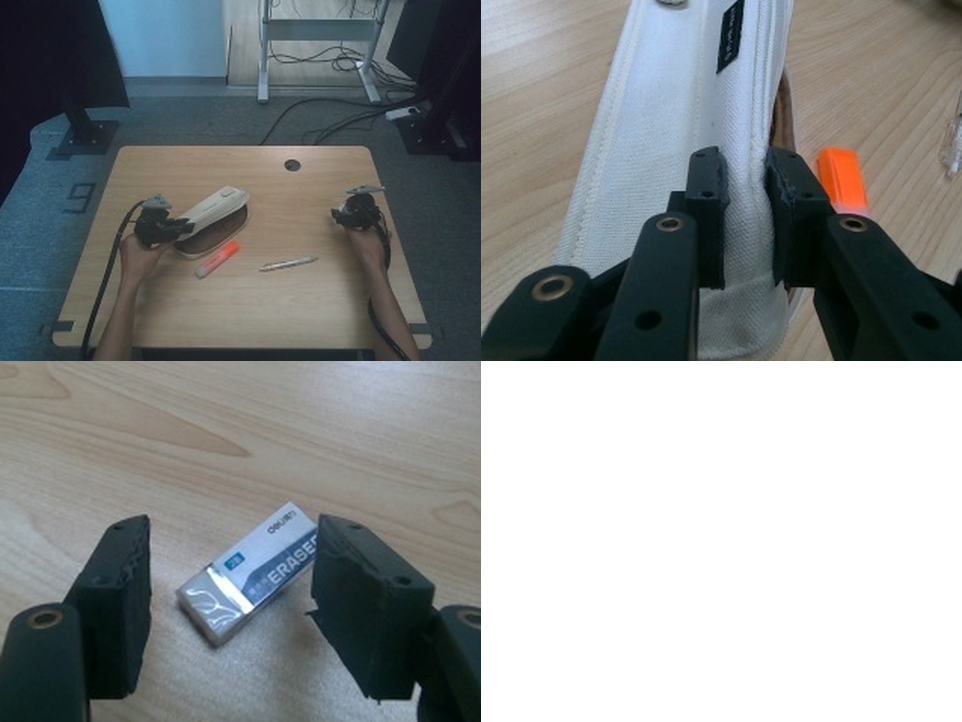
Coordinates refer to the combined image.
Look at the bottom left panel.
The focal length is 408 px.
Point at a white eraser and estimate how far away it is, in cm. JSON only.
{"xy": [251, 580], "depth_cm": 11.0}
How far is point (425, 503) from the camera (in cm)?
13.4
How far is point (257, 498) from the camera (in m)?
0.13
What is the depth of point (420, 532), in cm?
12.9
